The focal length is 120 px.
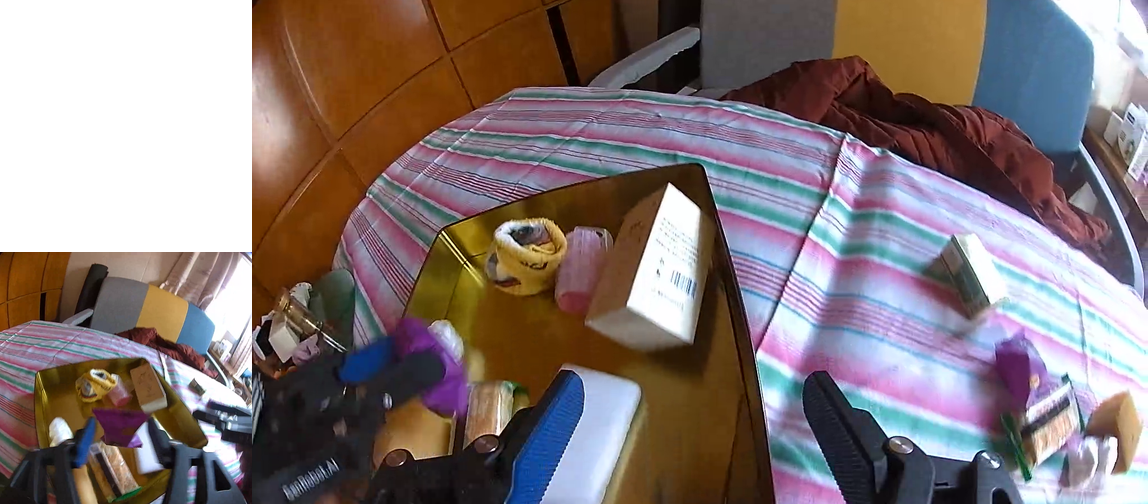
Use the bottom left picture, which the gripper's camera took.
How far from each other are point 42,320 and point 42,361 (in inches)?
35.87

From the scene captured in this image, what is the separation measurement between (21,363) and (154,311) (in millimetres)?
962

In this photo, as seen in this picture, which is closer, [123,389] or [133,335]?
[123,389]

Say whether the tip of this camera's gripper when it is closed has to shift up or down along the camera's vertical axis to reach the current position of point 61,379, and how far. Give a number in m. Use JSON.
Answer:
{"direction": "up", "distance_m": 0.044}

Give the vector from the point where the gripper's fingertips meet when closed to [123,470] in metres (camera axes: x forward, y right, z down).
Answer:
(0.011, 0.004, 0.092)

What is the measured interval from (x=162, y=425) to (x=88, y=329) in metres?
0.485

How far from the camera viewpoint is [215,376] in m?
0.683

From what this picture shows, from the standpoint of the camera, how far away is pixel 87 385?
20.4cm

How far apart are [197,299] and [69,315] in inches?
55.51

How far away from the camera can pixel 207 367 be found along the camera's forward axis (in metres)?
1.390

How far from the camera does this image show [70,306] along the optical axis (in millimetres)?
1072

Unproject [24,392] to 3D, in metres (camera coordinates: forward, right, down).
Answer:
(0.198, -0.233, 0.029)

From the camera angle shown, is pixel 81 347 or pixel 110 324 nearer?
pixel 81 347

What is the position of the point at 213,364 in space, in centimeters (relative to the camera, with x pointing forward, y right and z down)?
(88.8, 81.7, -14.0)

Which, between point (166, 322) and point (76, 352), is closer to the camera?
point (76, 352)

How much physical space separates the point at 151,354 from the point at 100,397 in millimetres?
319

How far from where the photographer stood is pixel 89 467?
5.40 inches

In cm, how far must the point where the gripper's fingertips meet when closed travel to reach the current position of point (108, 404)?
12.6

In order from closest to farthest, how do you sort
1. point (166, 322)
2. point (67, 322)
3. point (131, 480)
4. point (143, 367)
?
point (131, 480), point (143, 367), point (67, 322), point (166, 322)

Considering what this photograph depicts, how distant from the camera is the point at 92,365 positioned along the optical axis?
26.6 cm

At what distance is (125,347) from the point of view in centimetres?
45.4

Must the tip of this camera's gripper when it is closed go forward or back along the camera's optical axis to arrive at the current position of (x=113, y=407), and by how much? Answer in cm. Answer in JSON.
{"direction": "forward", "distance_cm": 11.8}

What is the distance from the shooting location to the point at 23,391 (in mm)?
200

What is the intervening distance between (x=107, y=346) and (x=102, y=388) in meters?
0.248

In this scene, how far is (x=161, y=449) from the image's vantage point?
0.069 meters

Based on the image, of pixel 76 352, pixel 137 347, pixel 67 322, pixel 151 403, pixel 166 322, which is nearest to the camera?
pixel 151 403

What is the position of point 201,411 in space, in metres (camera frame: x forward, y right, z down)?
(0.140, 0.108, 0.045)
